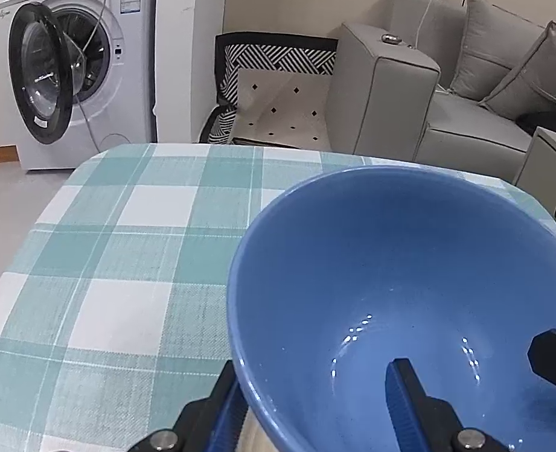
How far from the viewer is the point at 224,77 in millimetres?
1598

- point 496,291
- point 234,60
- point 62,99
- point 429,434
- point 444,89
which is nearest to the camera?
point 429,434

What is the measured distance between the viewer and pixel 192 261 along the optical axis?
1.078ft

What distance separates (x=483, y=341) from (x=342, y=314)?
0.081 meters

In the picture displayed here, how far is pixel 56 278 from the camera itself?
29.6 centimetres

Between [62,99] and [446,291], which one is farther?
[62,99]

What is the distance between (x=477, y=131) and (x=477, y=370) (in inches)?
41.38

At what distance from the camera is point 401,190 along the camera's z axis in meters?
0.187

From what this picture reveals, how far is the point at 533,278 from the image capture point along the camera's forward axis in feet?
0.525

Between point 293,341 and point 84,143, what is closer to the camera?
point 293,341

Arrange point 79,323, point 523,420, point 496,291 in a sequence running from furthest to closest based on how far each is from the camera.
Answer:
point 79,323 > point 496,291 > point 523,420

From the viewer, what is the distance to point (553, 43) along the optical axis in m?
0.879

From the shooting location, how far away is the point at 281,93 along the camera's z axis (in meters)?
1.681

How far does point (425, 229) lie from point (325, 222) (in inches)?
2.34

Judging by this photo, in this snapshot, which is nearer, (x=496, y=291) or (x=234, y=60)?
(x=496, y=291)

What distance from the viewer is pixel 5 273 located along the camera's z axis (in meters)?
0.294

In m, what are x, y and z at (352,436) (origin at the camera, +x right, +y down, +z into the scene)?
(0.031, 0.091, 0.139)

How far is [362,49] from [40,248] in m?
0.996

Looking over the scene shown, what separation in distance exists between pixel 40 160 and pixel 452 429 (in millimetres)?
1575

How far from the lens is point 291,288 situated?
0.517ft

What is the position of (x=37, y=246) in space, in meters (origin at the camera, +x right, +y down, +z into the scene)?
(-0.251, 0.013, 0.327)

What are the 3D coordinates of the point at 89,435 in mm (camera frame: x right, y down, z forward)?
(-128, 130, 191)

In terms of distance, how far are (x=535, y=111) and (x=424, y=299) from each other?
134.8 cm
